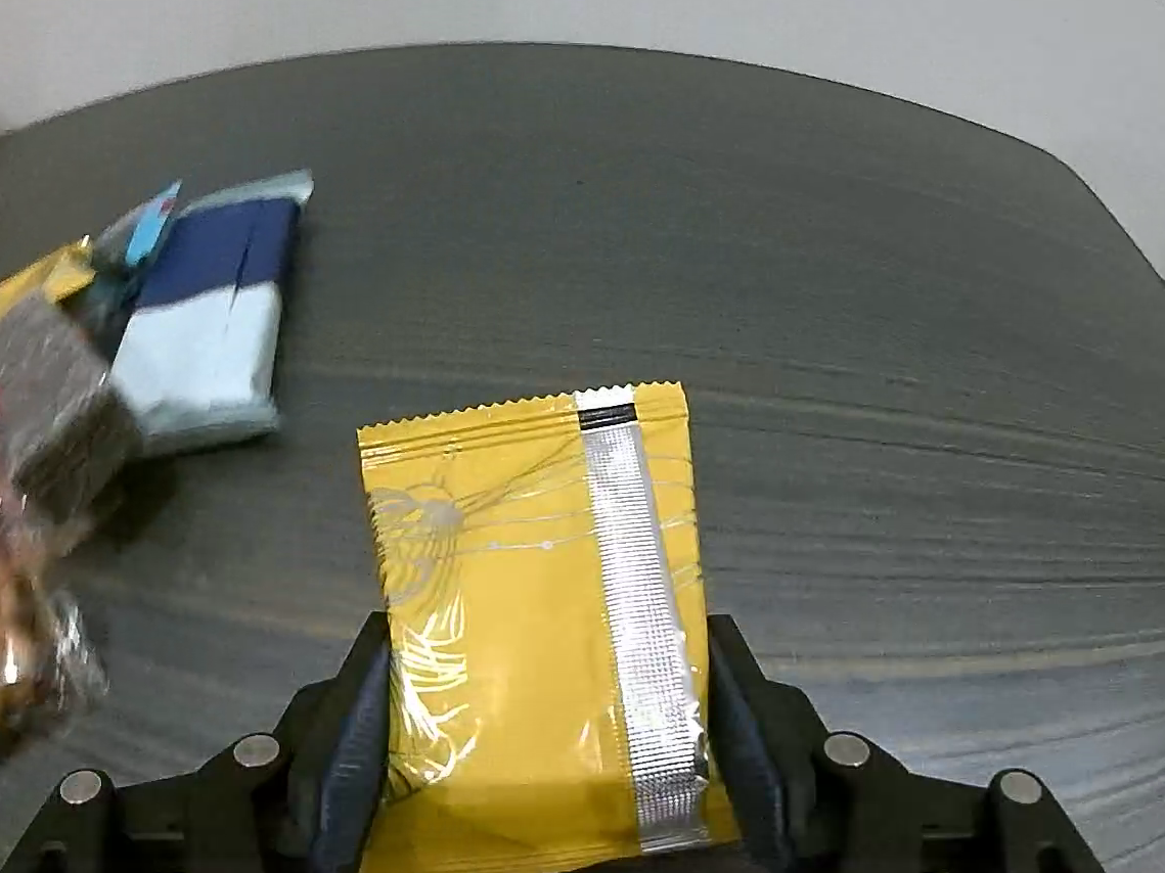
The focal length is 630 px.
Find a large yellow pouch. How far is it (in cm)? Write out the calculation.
Pixel: (538, 545)
Endpoints: (392, 653), (705, 617)
Apparent span = √((705 - 392)² + (653 - 617)²) = 315 px
Real span ≈ 5.4 cm
Depth = focal length · real span / apparent span = 630 · 5.4 / 315 = 10.8 cm
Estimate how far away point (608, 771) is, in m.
0.094
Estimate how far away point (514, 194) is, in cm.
22.8
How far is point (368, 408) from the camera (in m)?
0.165
